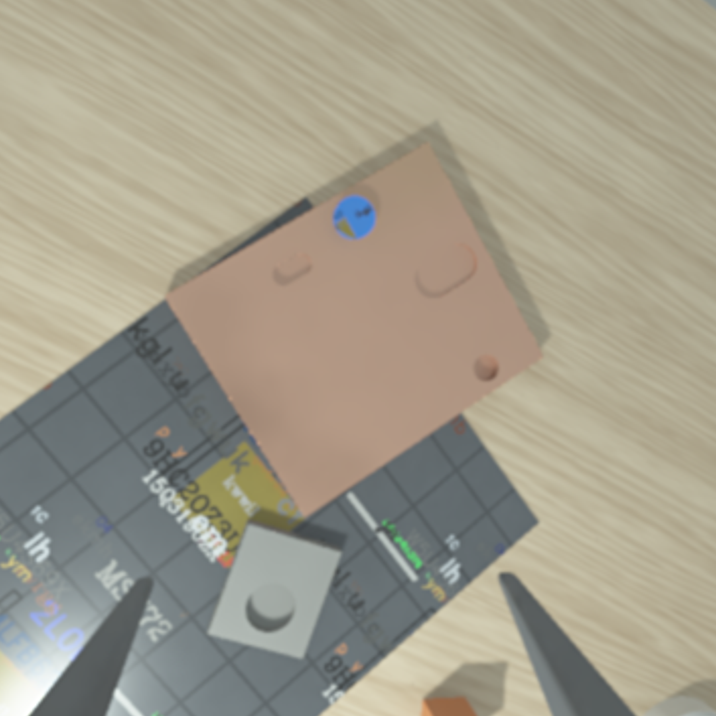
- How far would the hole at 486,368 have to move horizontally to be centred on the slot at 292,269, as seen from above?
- 6 in
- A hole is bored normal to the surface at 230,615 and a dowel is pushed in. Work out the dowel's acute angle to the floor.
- 89°
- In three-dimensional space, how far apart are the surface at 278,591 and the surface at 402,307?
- 8 in
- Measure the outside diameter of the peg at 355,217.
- 1 in
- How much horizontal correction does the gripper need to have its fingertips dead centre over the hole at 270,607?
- 4 in
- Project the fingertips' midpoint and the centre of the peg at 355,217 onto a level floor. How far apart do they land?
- 6 in
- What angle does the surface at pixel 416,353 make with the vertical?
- 90°
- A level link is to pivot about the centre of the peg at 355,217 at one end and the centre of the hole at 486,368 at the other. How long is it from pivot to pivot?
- 5 in
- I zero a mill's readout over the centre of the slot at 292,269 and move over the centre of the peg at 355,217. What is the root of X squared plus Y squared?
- 2 in
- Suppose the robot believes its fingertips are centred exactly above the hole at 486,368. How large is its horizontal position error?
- 6 in
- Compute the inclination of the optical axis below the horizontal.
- 75°
